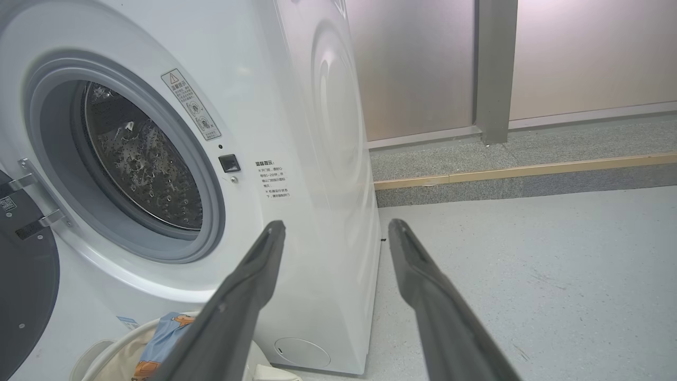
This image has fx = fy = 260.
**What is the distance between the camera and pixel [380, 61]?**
About 110.0 cm

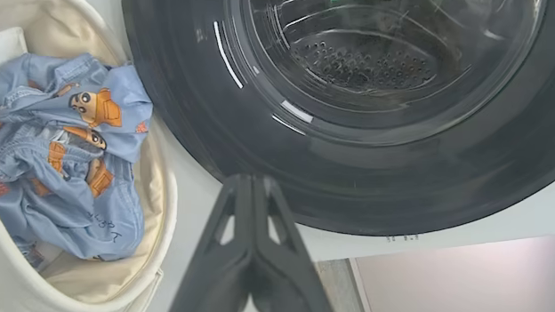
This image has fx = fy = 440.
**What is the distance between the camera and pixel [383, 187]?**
About 48.2 cm

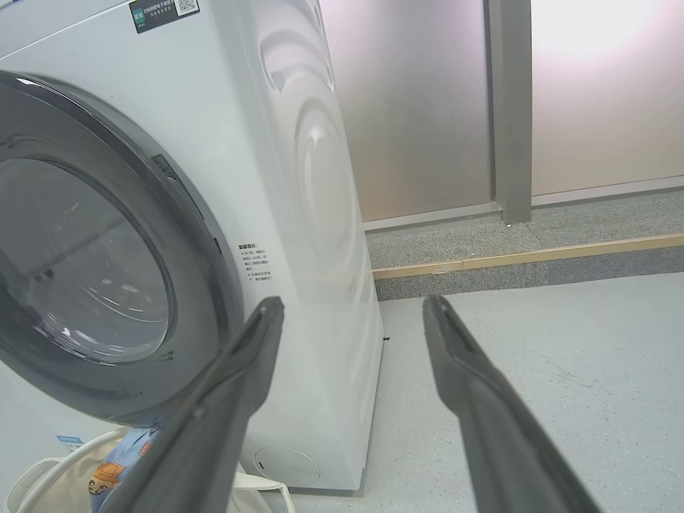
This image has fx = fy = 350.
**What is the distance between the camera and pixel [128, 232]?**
About 46.2 cm

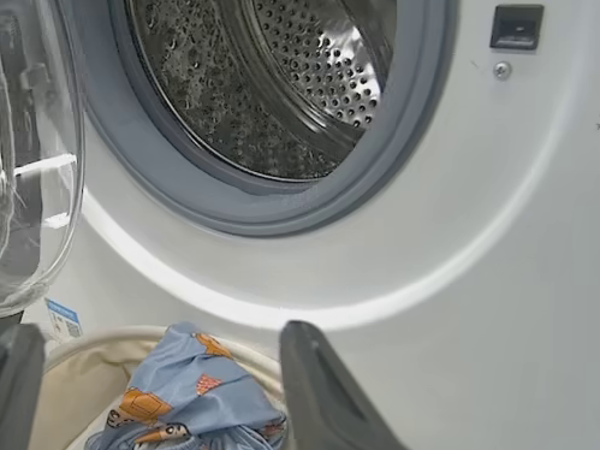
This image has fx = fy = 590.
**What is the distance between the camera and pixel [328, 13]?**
About 75.7 cm

